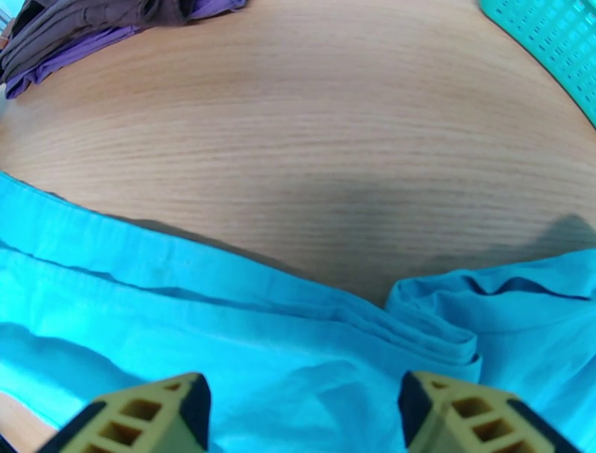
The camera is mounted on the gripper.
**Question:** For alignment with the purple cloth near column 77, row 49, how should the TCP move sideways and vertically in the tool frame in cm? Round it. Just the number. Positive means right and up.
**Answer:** [-20, +15]

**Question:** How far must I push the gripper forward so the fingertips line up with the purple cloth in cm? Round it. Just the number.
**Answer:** 17

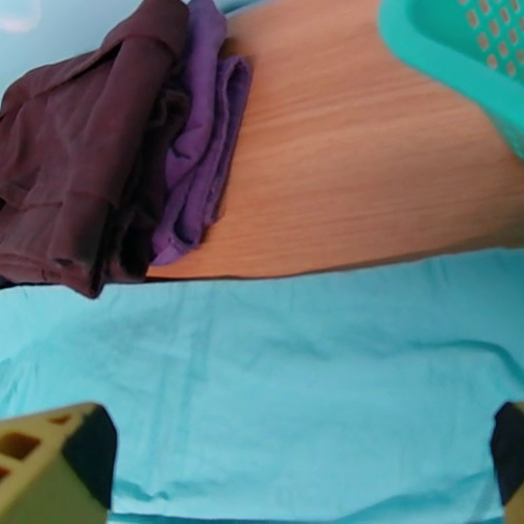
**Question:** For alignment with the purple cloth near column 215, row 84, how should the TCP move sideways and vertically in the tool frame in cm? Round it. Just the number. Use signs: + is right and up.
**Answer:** [-7, +3]

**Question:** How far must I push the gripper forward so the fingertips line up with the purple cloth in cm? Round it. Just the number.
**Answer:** 26

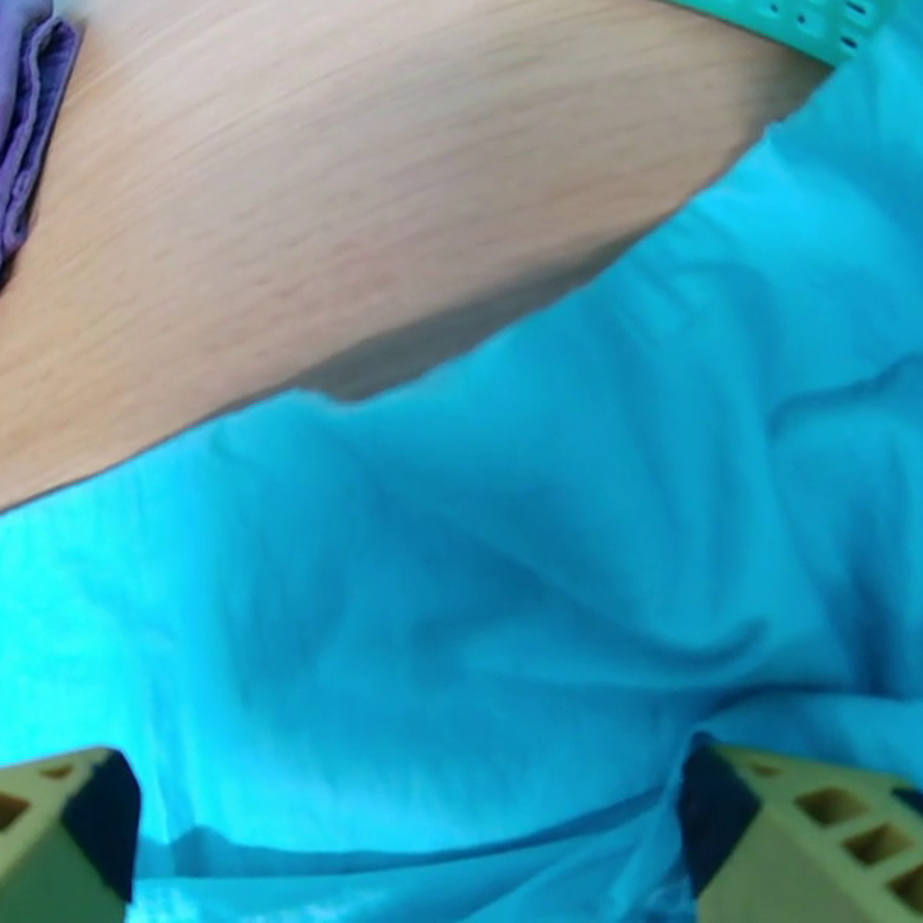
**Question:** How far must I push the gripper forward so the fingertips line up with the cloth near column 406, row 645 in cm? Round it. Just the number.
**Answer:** 4

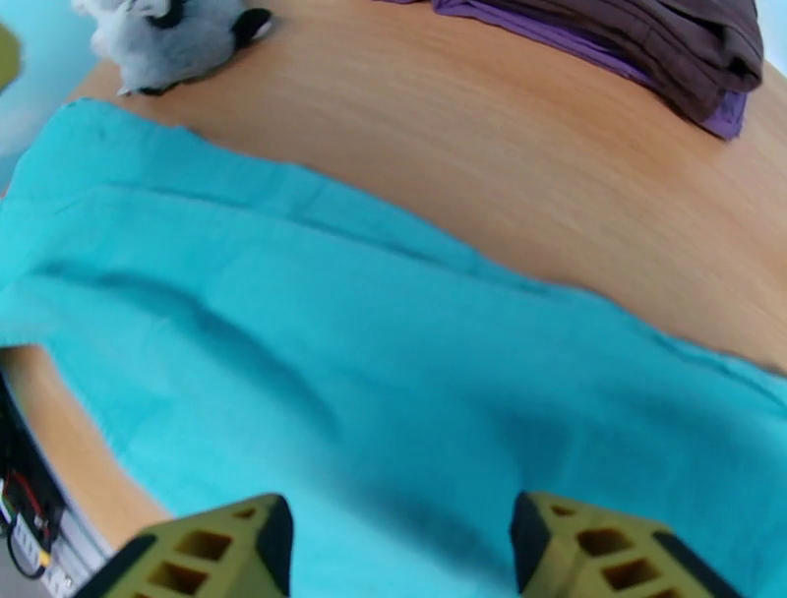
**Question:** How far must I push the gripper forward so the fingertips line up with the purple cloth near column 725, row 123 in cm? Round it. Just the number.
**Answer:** 17

